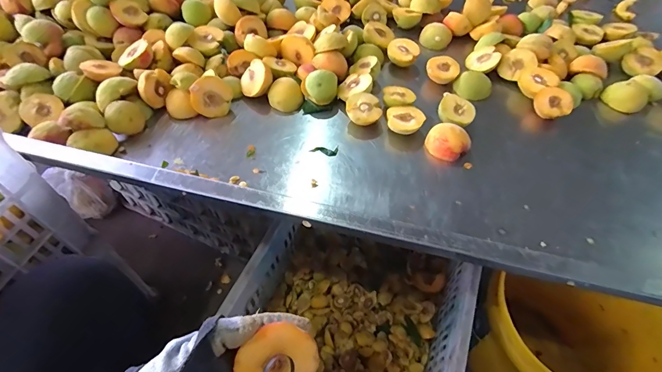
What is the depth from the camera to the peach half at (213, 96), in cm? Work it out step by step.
Edge pixels: (189, 96), (232, 96)
Actual size parallel to the image plane: about 7.5 cm
Size in pixels = 232 - 189 = 43 px
Focal length: about 350 px
Distance = focal length * actual size / size in pixels = 350 * 7.5 / 43 = 61.0 cm
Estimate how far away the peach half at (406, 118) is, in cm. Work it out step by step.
Edge pixels: (386, 118), (426, 118)
Actual size parallel to the image plane: about 6.9 cm
Size in pixels = 426 - 386 = 40 px
Distance = focal length * actual size / size in pixels = 350 * 6.9 / 40 = 60.4 cm
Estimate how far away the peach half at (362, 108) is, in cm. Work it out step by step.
Edge pixels: (345, 110), (382, 110)
Actual size parallel to the image plane: about 6.5 cm
Size in pixels = 382 - 345 = 37 px
Distance = focal length * actual size / size in pixels = 350 * 6.5 / 37 = 61.5 cm
